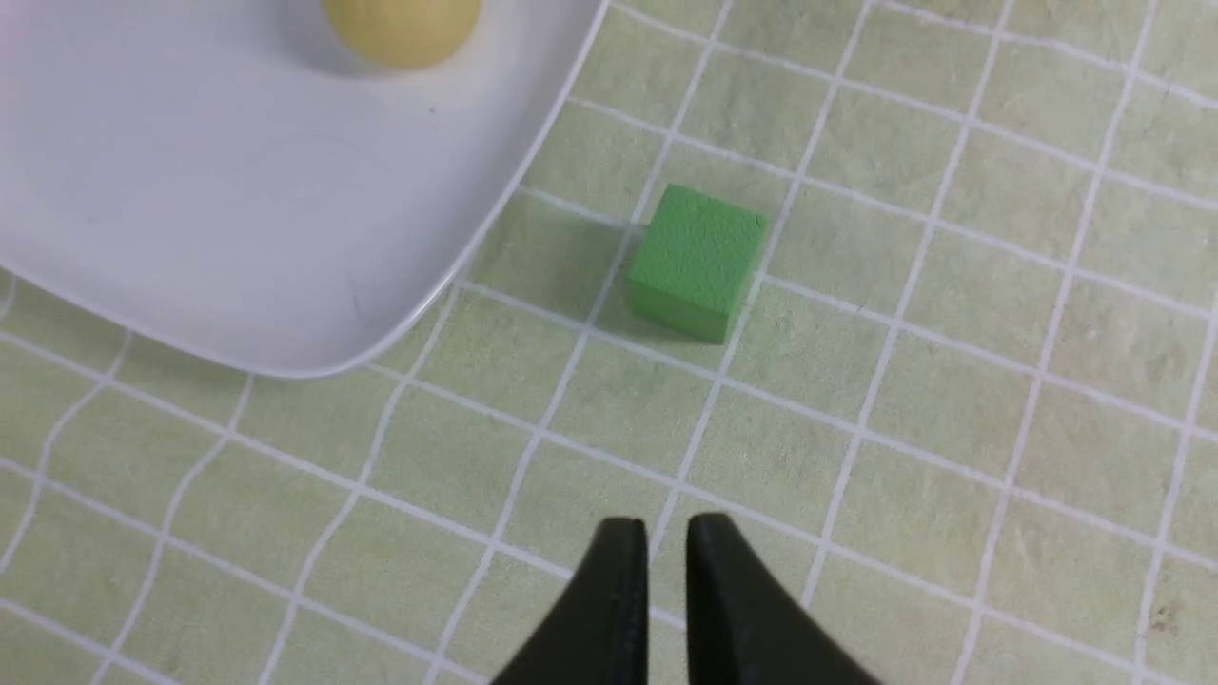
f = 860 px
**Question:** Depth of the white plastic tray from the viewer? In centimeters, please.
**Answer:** 31.2 cm

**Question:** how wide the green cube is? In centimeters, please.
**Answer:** 3.5 cm

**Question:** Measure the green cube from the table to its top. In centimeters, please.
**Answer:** 3.5 cm

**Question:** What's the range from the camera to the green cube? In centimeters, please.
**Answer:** 26.2 cm

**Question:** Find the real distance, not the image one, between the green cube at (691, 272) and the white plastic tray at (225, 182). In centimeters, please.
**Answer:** 17.6 cm

